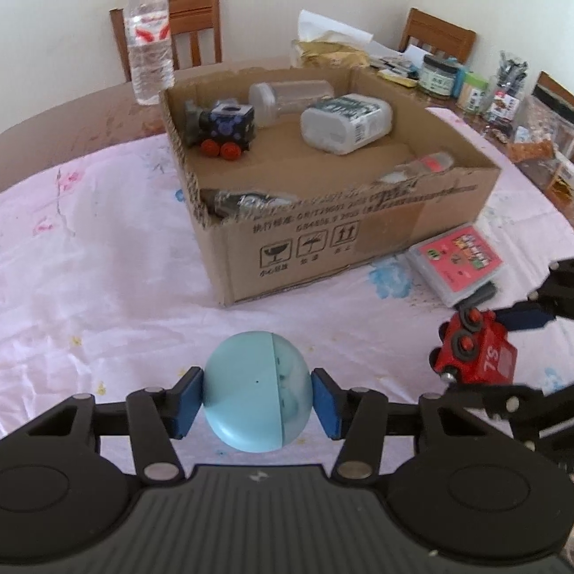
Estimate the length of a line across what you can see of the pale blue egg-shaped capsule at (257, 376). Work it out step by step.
True size ≈ 5.7 cm
Endpoints: (257, 330), (257, 453)
Apparent size = 453 - 330 = 123 px
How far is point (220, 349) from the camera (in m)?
0.151
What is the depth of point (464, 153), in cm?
23.8
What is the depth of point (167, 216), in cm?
27.0
